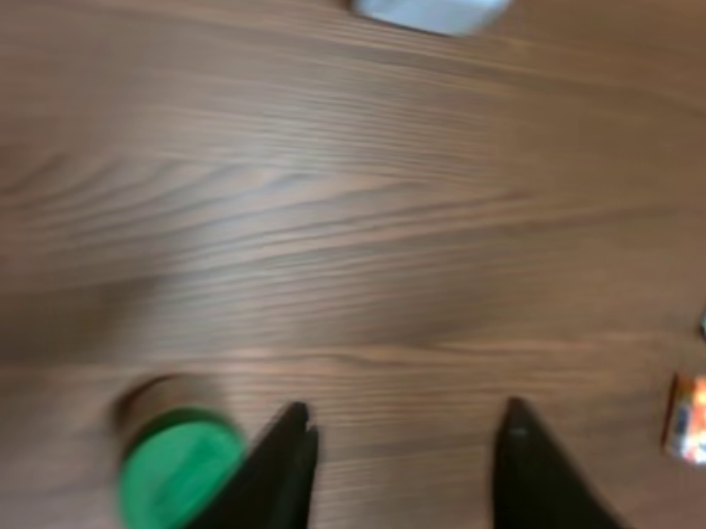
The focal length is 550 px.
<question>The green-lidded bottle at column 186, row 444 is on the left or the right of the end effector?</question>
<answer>Left, no doubt.</answer>
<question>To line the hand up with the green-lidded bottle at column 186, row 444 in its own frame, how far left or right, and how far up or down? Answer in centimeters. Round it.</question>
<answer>Move 9 centimeters to the left and 14 centimeters down.</answer>
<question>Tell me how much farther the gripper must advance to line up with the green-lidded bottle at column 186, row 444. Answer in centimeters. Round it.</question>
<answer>Still 12 centimeters.</answer>
